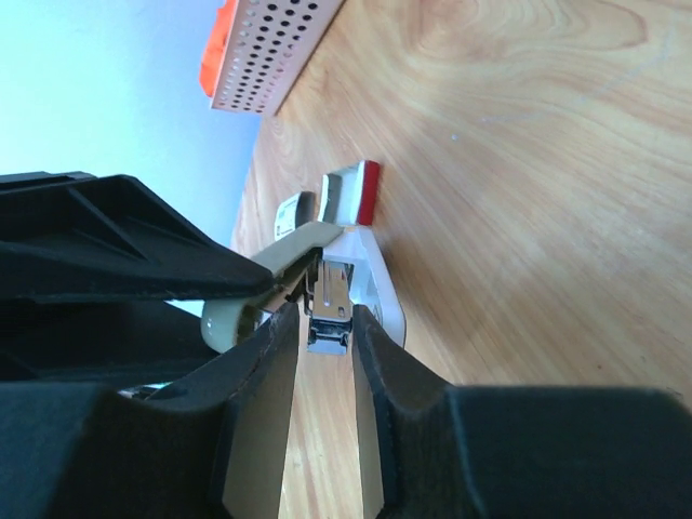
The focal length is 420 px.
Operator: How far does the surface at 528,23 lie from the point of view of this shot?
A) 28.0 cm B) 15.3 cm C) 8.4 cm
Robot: B
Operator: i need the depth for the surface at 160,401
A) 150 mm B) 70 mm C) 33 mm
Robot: B
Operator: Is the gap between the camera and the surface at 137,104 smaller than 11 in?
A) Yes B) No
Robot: B
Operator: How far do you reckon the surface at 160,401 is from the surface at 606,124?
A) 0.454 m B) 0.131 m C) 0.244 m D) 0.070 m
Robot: B
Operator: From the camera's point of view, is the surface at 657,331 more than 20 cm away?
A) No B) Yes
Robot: A
